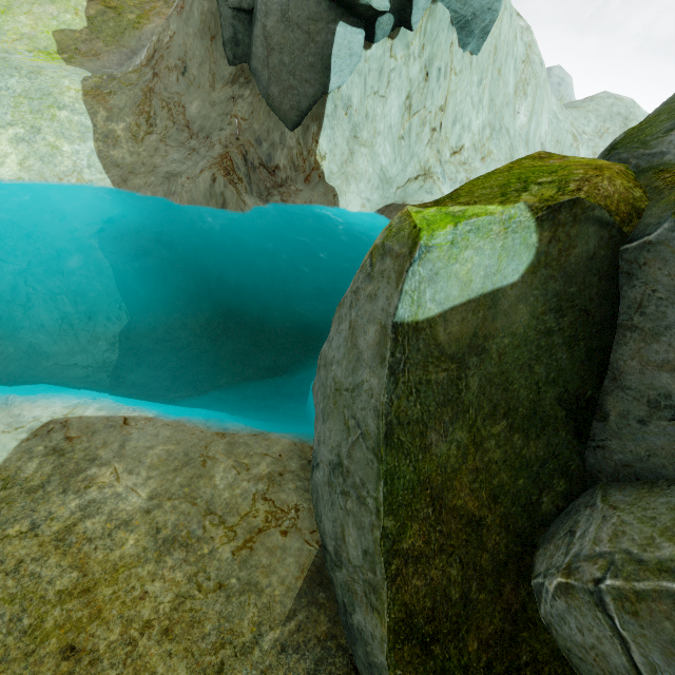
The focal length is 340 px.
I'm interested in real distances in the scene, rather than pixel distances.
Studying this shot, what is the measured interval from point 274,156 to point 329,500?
55.5 feet

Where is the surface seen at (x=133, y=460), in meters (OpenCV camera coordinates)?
(-3.67, 2.21, 6.07)

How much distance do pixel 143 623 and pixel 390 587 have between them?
3.35 meters

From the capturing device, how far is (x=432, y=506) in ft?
13.3

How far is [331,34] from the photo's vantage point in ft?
50.0

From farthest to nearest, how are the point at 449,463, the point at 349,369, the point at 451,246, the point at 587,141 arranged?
the point at 587,141 > the point at 349,369 > the point at 449,463 > the point at 451,246

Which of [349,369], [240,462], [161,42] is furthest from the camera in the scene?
[161,42]

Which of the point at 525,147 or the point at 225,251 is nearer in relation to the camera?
the point at 225,251

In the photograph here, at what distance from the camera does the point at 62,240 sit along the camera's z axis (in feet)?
46.9

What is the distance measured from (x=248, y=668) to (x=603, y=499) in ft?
15.5

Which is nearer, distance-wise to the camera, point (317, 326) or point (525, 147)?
point (317, 326)

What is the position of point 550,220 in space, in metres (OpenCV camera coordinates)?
(2.26, -1.24, 3.59)

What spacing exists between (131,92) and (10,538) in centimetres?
1943

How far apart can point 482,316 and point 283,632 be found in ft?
16.4

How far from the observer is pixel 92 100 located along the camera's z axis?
16062 millimetres

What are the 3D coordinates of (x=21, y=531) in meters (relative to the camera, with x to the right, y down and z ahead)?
(-4.70, 2.88, 5.02)

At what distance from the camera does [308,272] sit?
1706 centimetres

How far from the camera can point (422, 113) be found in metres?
18.0

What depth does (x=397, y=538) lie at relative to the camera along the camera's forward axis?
4082mm

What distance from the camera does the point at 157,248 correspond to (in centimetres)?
1565

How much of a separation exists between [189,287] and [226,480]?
486 inches

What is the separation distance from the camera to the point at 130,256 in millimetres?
15258
